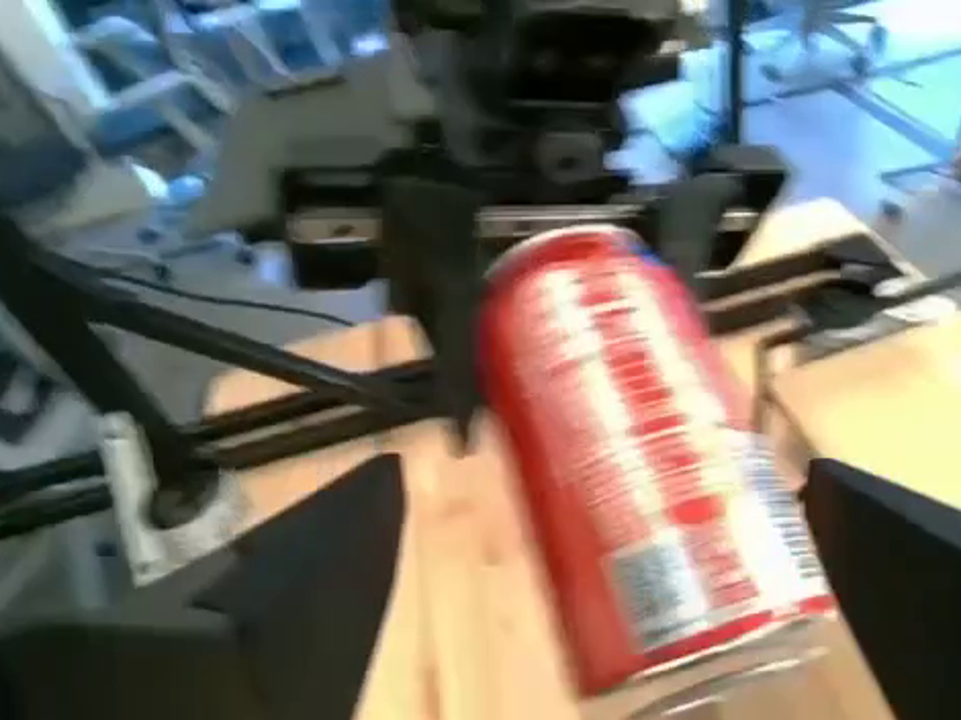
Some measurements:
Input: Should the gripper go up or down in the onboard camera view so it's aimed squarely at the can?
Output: down
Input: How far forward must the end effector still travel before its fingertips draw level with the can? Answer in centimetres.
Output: 3
